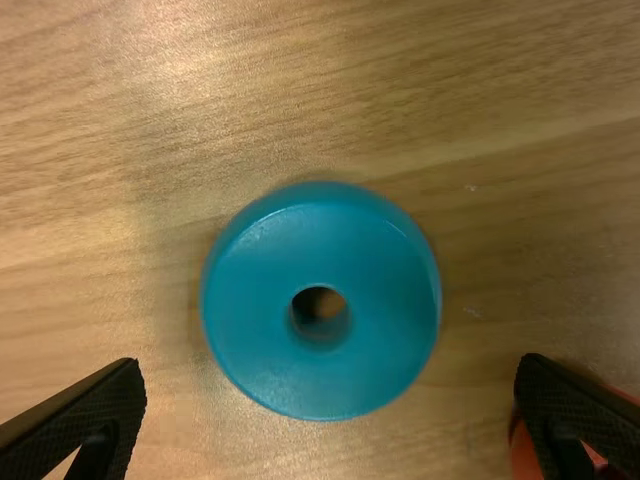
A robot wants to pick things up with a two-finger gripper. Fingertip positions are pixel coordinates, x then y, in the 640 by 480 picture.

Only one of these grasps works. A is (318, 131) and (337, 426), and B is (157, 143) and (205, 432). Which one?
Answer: A

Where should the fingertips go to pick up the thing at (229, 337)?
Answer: [[169, 283], [466, 301]]

